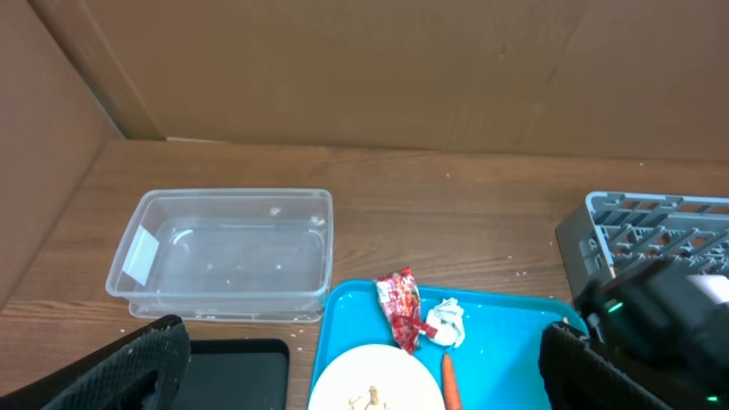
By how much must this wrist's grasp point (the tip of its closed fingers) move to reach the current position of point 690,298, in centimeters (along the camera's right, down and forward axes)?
(24.4, 3.6, 17.9)

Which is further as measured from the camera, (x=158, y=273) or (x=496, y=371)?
(x=158, y=273)

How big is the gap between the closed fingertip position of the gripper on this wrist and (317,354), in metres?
0.494

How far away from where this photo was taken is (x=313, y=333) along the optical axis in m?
0.579

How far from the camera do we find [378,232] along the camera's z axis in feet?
2.267

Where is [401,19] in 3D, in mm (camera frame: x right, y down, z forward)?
(56, -296, 584)

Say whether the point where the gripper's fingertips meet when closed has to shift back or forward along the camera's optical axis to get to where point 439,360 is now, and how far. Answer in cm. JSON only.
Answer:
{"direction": "forward", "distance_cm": 45.9}

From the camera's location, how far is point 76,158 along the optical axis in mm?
757

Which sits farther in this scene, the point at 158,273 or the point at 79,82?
the point at 79,82

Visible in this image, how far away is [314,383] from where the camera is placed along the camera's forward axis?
0.525 metres

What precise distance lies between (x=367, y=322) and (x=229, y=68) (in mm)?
517

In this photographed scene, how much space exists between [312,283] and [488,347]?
297 mm

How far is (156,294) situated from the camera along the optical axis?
517mm

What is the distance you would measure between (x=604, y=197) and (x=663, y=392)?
0.657 metres

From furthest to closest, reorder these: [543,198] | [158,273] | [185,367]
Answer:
1. [543,198]
2. [158,273]
3. [185,367]

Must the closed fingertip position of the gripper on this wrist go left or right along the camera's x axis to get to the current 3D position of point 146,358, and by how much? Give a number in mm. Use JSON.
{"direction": "left", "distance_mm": 46}

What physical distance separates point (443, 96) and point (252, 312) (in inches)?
20.05

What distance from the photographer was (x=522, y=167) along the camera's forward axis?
0.786 metres

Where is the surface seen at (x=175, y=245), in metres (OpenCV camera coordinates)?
(-0.343, 0.070, 0.664)

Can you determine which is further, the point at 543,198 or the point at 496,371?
the point at 543,198

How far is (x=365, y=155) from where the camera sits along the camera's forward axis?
80.4 cm

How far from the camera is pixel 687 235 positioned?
25.56 inches

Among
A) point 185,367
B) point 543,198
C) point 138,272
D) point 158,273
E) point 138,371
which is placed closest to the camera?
point 138,371

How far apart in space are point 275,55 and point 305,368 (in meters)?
0.524

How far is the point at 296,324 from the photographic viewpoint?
1.925 ft

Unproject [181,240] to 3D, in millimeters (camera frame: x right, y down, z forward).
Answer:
(-335, 62, 669)

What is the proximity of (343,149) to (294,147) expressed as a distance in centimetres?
10.8
